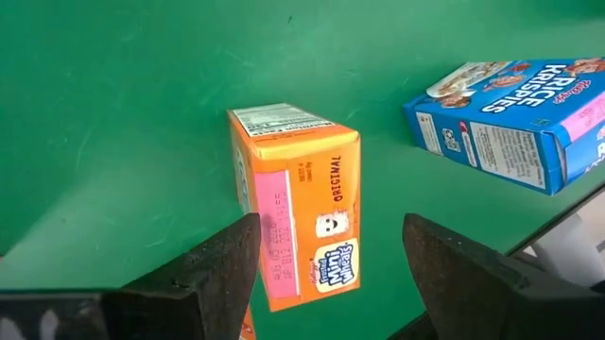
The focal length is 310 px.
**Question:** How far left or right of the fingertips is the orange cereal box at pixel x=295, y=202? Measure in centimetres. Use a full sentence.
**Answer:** The horizontal offset in the image from the tool tip to the orange cereal box at pixel x=295, y=202 is 1.4 cm to the left.

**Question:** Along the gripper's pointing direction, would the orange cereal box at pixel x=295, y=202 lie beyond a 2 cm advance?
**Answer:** No.

